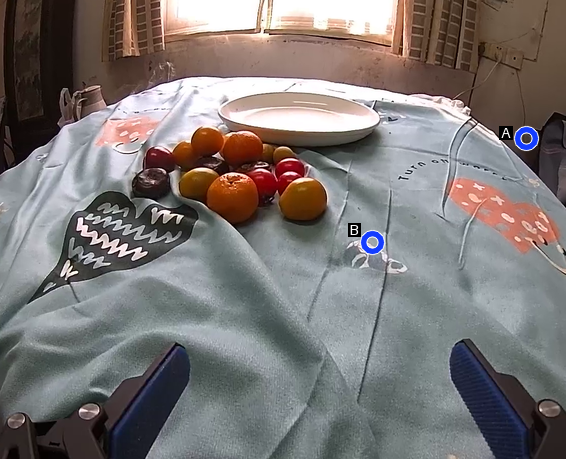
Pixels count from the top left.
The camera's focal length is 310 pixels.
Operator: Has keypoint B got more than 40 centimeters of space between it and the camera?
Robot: no
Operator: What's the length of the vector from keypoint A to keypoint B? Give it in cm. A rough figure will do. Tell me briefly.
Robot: Measured in 3D, the distance from keypoint A to keypoint B is 133 centimeters.
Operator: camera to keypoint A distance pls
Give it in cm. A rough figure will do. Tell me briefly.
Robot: Keypoint A sits 103 centimeters from the camera.
